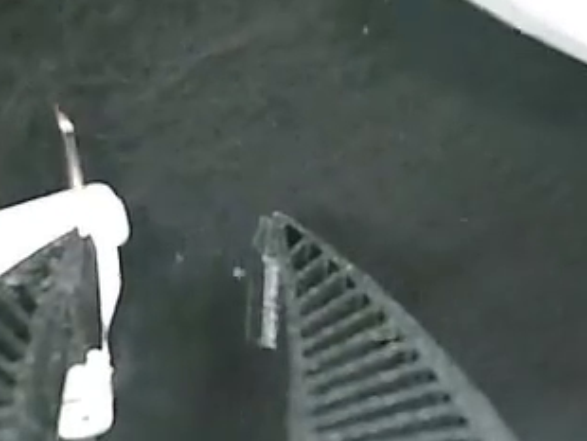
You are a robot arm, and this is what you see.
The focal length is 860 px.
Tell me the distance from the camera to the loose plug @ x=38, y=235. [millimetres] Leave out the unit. 126
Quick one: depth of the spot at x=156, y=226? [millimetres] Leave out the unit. 132
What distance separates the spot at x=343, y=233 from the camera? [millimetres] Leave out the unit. 139
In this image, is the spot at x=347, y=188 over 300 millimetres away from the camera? nope
